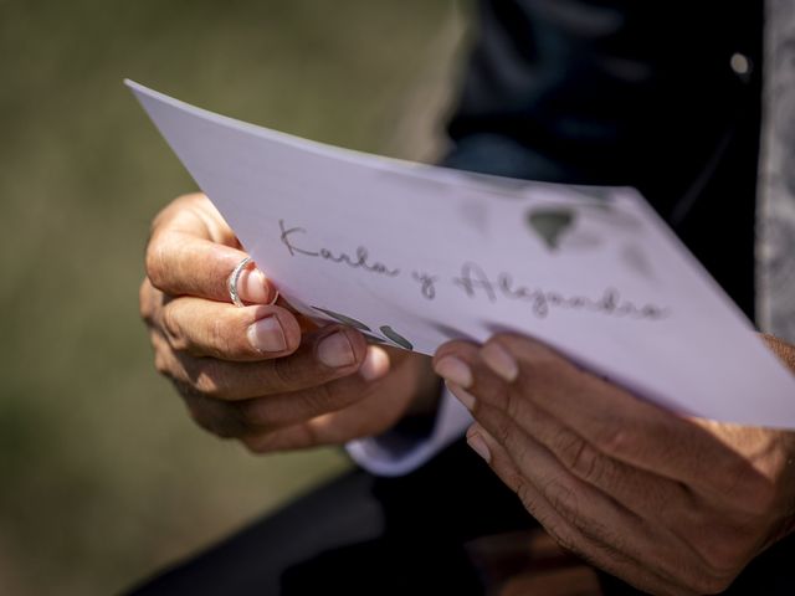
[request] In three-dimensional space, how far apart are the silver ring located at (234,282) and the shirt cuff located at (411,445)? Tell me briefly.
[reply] Around 16.6 centimeters, point to point.
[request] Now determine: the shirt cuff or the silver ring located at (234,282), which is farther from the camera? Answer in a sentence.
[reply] The shirt cuff is the more distant one.
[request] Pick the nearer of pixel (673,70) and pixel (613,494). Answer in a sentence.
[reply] It looks like pixel (613,494) is nearer.
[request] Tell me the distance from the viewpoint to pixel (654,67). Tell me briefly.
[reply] Close to 59.0 centimeters.
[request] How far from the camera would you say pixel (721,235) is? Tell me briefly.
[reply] About 59.7 centimeters from the camera.
